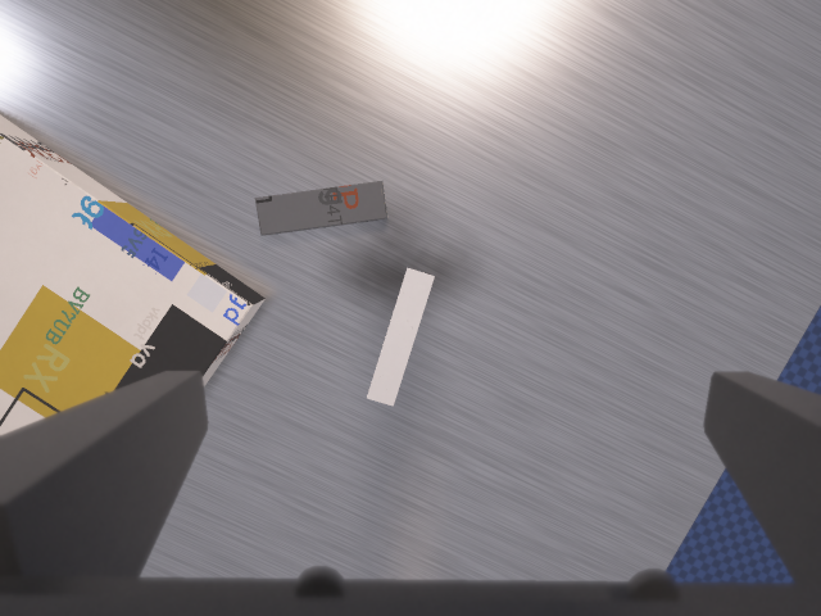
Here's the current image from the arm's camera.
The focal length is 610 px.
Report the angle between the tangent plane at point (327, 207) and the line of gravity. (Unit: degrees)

~90 deg.

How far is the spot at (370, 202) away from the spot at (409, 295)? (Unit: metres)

~0.062 metres.

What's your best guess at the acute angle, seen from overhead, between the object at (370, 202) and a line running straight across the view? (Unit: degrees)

~8 deg.

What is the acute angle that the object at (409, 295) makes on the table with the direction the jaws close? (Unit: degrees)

~72 deg.

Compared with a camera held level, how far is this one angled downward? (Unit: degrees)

~82 deg.

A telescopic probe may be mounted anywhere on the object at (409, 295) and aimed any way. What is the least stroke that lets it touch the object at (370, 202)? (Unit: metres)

~0.032 metres.

